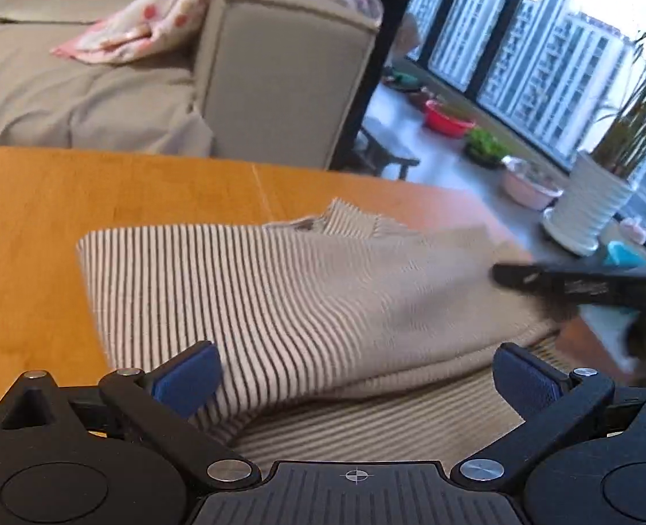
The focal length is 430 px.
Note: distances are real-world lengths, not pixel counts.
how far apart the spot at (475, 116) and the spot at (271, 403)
2.88 meters
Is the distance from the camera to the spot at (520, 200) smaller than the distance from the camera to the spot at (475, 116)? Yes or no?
yes
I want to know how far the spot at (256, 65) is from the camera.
0.55 meters
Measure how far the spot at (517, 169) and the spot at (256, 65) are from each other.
1.90 meters
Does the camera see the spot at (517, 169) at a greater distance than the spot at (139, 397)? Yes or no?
yes
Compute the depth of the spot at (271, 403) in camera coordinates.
0.15 meters
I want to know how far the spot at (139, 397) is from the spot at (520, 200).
2.17 meters
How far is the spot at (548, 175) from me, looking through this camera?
2.14 meters
